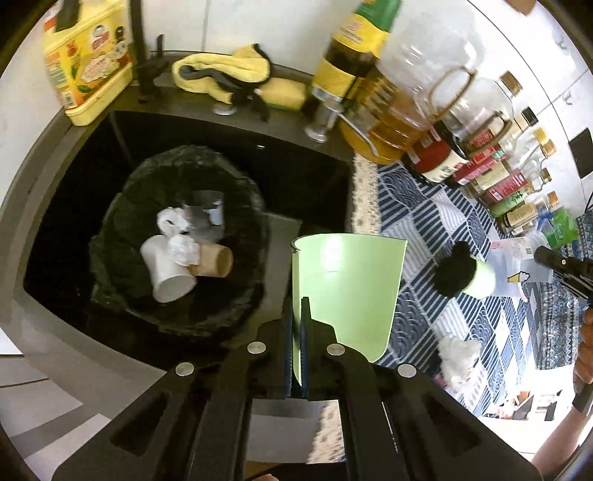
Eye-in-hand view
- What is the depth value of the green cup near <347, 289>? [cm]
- 13.1 cm.
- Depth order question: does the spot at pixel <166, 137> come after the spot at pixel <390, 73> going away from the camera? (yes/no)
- Yes.
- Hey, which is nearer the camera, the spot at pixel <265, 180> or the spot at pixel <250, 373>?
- The spot at pixel <250, 373>.
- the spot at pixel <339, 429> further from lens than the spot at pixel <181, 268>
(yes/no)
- No.
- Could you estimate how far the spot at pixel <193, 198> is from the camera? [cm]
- 34.0 cm.
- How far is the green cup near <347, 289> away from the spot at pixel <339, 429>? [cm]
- 18.1 cm.
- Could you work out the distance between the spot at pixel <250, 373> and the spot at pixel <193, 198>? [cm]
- 33.4 cm.
